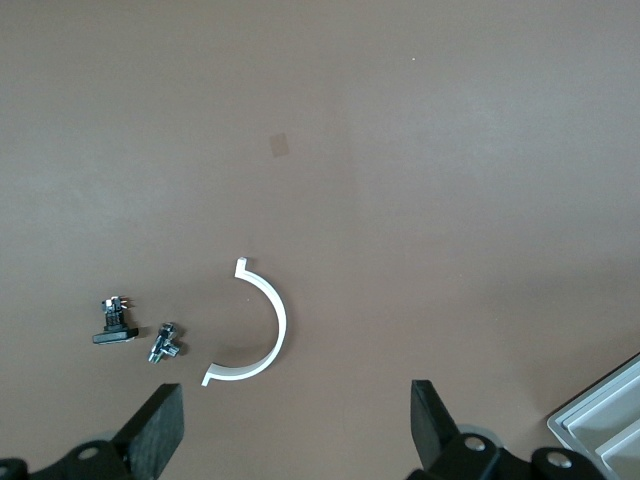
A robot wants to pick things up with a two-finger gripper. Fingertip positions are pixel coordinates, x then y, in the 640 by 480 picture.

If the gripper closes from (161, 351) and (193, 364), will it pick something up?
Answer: No

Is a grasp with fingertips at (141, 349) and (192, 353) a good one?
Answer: Yes

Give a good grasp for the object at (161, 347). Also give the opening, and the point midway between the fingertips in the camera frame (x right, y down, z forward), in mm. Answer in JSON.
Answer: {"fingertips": [[151, 337], [186, 352]], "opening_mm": 56, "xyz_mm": [-227, 148, 570]}

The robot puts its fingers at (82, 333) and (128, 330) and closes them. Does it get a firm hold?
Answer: No

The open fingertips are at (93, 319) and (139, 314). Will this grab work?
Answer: Yes

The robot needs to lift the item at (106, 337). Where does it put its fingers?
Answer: [[93, 322], [137, 315]]

